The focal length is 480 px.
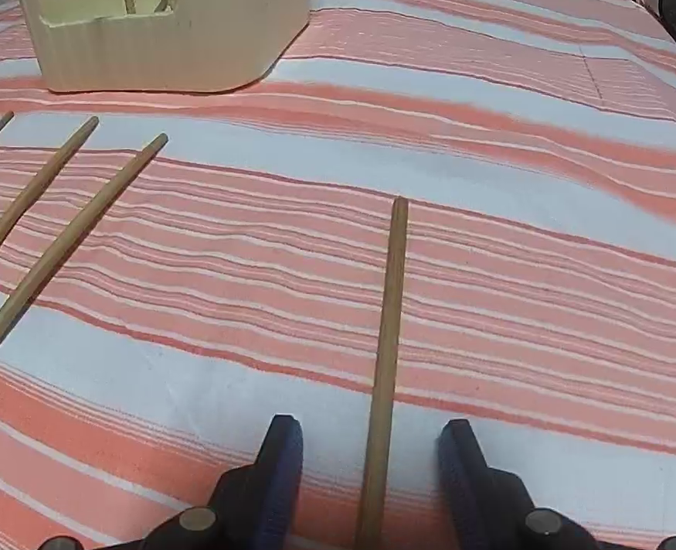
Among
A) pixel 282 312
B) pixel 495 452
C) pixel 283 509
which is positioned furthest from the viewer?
pixel 282 312

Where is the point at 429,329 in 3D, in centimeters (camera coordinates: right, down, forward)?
(2.8, 1.7, 14.3)

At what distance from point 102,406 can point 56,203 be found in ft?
0.338

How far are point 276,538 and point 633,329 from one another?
0.132m

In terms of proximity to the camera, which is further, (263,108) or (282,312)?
(263,108)

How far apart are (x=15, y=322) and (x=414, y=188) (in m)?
0.159

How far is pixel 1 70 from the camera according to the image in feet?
0.928

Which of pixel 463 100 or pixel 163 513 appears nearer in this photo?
pixel 163 513

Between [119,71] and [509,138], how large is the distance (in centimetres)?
20.7

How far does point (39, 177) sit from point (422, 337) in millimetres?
183

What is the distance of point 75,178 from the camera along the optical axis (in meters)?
0.190

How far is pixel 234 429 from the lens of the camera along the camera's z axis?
4.86 inches

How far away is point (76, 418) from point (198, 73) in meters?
0.177

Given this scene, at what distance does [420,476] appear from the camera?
115 millimetres

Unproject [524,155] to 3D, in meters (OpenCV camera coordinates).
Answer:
(0.082, -0.055, 0.197)

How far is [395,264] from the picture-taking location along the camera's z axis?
0.522 feet

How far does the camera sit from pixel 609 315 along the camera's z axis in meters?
0.144

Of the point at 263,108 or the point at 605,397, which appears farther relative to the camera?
the point at 263,108

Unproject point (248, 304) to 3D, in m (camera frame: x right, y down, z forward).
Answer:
(-0.028, 0.009, 0.149)

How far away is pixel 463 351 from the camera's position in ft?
0.453

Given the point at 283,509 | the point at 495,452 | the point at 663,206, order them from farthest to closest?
the point at 663,206, the point at 495,452, the point at 283,509

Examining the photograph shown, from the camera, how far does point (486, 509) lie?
81 millimetres

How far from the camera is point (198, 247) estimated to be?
165 mm
